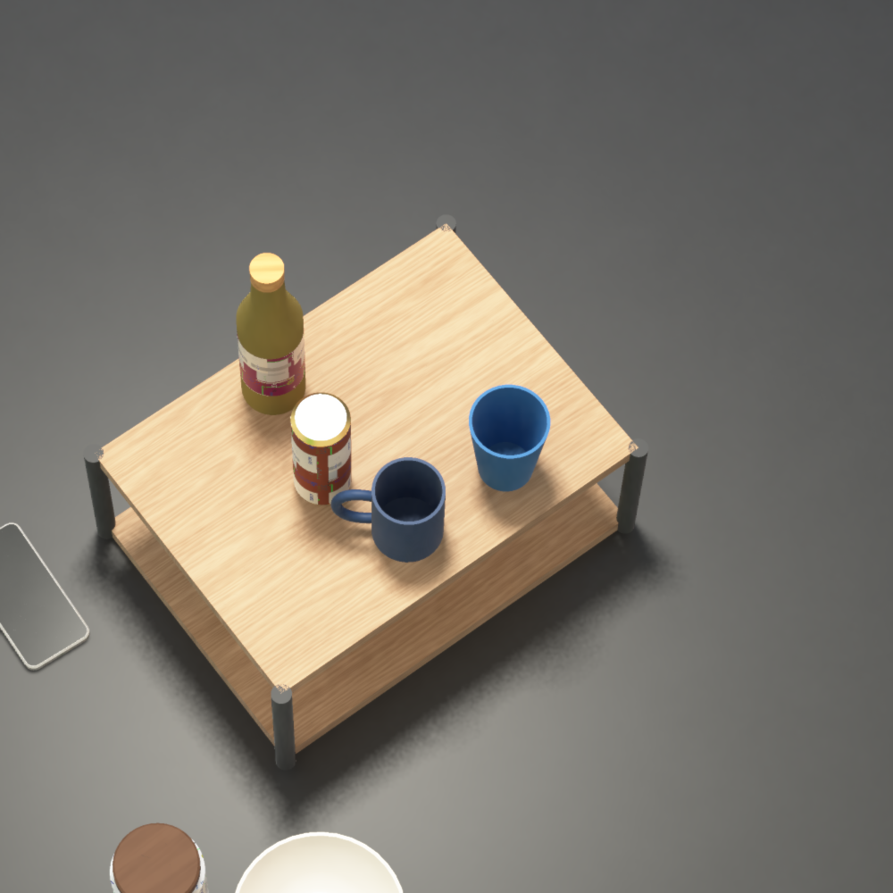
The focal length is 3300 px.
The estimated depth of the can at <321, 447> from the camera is 290 centimeters.
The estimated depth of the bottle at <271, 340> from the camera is 292 centimeters.
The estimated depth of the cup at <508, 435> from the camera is 303 centimeters.
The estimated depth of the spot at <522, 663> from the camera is 314 centimeters.
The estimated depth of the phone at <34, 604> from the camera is 315 centimeters.
